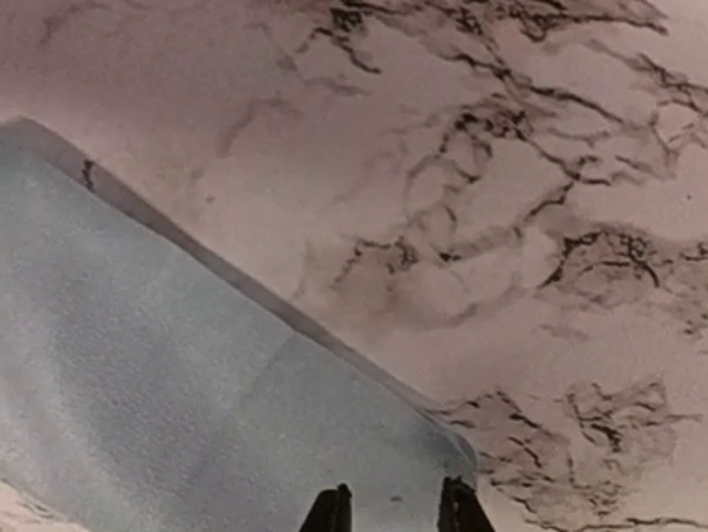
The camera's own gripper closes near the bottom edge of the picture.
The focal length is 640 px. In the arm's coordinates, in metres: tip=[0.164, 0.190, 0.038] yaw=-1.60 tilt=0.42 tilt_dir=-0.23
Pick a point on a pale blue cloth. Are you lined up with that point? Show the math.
Pale blue cloth: at (63, 342)
Spot straight below the gripper: (380, 444)
Error right in the image ≈ -0.065 m
Error up in the image ≈ 0.022 m
Image right, in the arm's axes = (cos(yaw), sin(yaw)) = (cos(-1.60), sin(-1.60)) = (-0.029, -1.000)
Image up, in the arm's axes = (-sin(yaw), cos(yaw)) = (1.000, -0.029)
Move = error right × image right + error up × image up = -0.065 × (-0.029, -1.000) + 0.022 × (1.000, -0.029) = (0.024, 0.064) m
New position = tip + move = (0.164, 0.190) + (0.024, 0.064) = (0.188, 0.254) m
Distance to move = √(0.024² + 0.064²) = 0.068 m
Lined up (within 0.02 m)? 0.068 ≥ 0.02, so no
